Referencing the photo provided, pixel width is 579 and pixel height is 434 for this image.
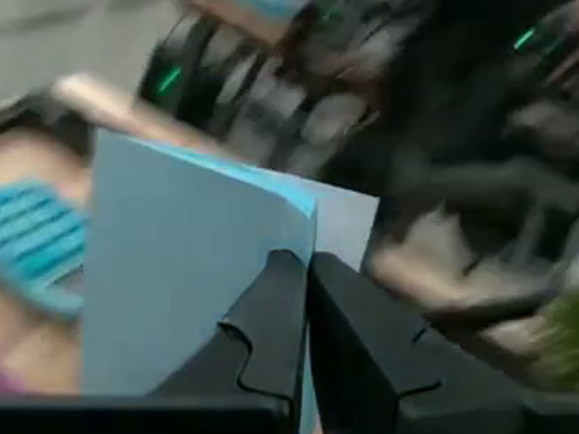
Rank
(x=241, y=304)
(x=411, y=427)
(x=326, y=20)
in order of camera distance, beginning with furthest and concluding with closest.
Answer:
1. (x=326, y=20)
2. (x=241, y=304)
3. (x=411, y=427)

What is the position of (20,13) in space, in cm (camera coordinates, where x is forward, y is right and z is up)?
(324.8, -156.4, 118.2)

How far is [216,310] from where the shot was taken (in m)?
0.126

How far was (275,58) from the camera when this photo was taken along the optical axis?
1630mm

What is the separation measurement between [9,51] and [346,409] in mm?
3227

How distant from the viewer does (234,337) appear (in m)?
0.071

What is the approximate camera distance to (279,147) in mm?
2702

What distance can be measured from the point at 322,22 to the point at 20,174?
1347mm

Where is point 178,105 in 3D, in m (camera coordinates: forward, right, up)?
(2.022, -0.393, 0.391)

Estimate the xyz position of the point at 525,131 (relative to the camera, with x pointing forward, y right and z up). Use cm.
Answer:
(33.5, 13.3, 4.9)

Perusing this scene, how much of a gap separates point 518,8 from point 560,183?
0.139 m

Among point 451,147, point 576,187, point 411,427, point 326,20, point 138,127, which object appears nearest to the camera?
point 411,427

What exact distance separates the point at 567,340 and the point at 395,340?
50.6 centimetres

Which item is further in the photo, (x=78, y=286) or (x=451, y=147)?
(x=78, y=286)

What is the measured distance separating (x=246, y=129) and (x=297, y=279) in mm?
2722

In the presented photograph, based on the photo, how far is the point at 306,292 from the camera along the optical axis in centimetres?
9.2

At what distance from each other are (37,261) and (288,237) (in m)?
0.411

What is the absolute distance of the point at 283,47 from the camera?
1.619 metres

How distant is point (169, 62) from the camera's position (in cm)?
210.1

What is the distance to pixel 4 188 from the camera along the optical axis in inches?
20.33

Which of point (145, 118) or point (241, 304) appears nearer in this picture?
point (241, 304)

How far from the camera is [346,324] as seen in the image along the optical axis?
77 mm
